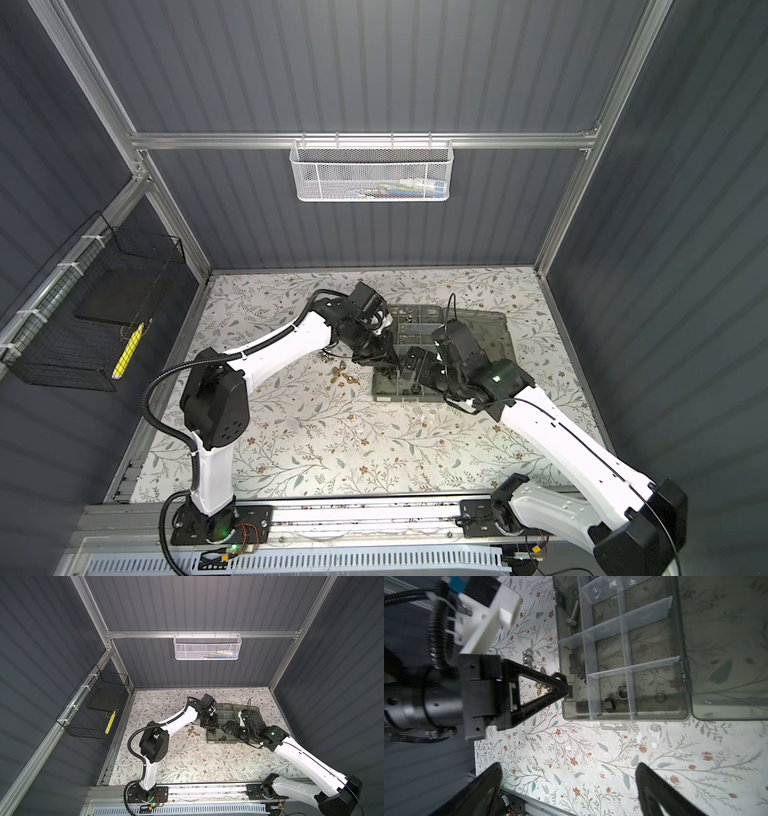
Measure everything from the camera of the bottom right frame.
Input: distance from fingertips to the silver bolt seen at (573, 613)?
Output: Distance from the claw tips to the silver bolt seen at (573, 613) is estimated at 29.4 centimetres.
